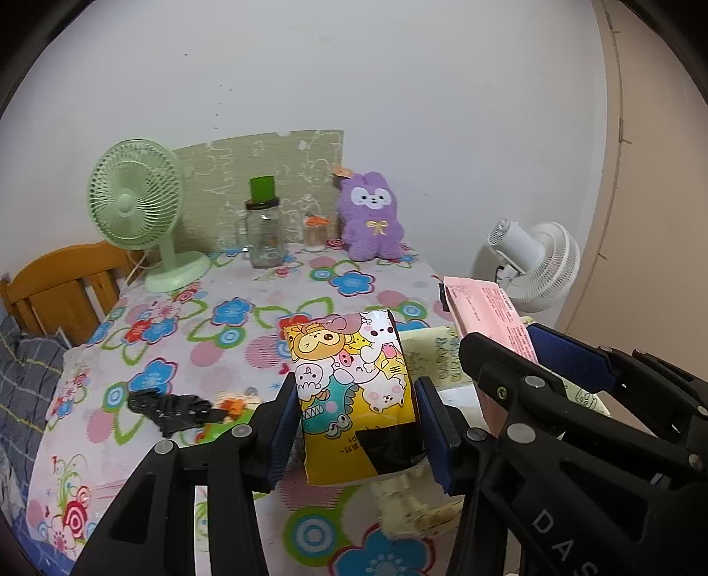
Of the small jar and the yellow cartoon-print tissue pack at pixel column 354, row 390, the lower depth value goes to the yellow cartoon-print tissue pack.
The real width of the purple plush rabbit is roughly 12.3 cm.
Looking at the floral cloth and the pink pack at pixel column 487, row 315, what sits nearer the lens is the pink pack.
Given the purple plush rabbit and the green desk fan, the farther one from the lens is the purple plush rabbit.
